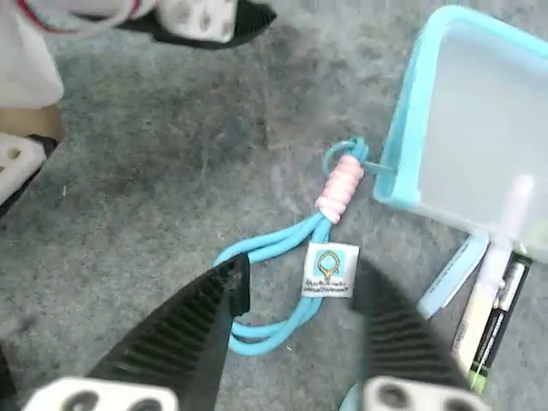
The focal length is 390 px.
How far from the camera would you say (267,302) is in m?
0.203

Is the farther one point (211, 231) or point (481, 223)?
point (481, 223)

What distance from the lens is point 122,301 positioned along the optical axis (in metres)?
0.190

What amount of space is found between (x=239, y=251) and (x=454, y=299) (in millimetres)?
128

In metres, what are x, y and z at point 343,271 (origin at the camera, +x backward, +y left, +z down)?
(-0.209, -0.033, 0.035)

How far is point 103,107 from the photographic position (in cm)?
19.1

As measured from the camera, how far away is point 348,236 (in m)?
0.213

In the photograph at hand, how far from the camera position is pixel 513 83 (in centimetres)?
24.0

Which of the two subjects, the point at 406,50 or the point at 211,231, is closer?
the point at 211,231

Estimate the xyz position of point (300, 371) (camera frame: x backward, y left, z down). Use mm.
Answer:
(-206, -10, 88)

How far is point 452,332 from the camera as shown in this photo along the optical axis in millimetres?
223

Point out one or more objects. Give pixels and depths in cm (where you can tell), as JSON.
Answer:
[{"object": "pink bead", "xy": [342, 189], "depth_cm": 20.7}, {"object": "teal pull cord", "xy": [276, 246]}, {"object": "ring", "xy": [347, 154]}, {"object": "tag", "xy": [330, 272], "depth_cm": 20.8}]

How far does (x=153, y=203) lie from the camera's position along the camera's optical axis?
0.639ft

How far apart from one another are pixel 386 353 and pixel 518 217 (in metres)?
0.190

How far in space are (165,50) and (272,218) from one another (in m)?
0.102

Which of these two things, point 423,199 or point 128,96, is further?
point 423,199

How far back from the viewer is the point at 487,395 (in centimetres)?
22.7

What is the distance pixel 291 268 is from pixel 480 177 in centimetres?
12.6
